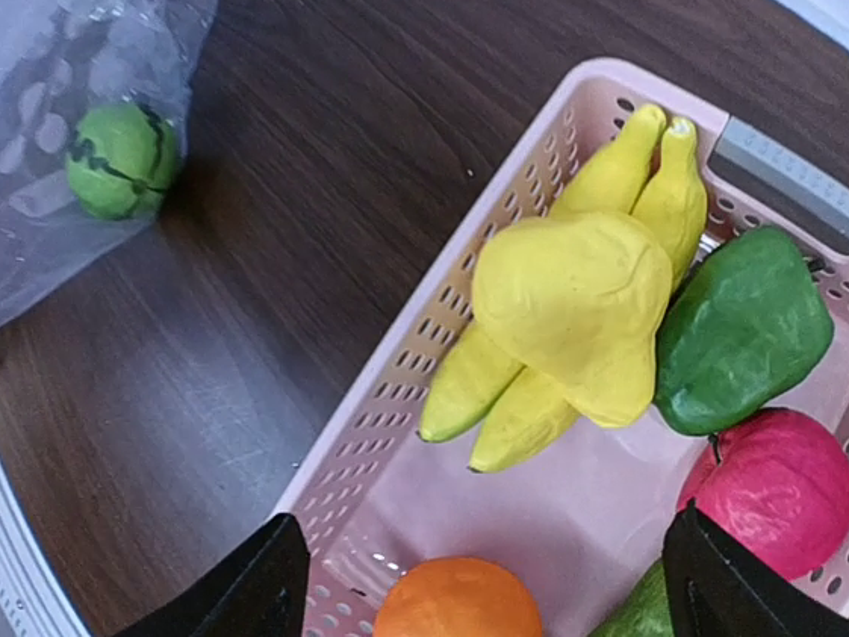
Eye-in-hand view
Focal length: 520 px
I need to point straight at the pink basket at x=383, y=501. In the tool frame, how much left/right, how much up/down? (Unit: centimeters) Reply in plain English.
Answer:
The in-plane displacement from the gripper axis to the pink basket at x=383, y=501 amounts to 5.1 cm left and 12.4 cm down.
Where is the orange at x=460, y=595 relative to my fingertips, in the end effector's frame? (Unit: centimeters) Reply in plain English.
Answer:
The fingertips will meet the orange at x=460, y=595 after a gripper-frame move of 0.8 cm left, 10.6 cm down and 5.0 cm forward.
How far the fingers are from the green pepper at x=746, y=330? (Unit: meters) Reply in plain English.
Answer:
The distance separating the green pepper at x=746, y=330 from the fingertips is 0.140 m.
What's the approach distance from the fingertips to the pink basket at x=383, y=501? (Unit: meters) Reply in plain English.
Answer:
Projected onto the approach axis, the distance from the fingertips to the pink basket at x=383, y=501 comes to 0.117 m.
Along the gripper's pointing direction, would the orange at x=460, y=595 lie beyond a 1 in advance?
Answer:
yes
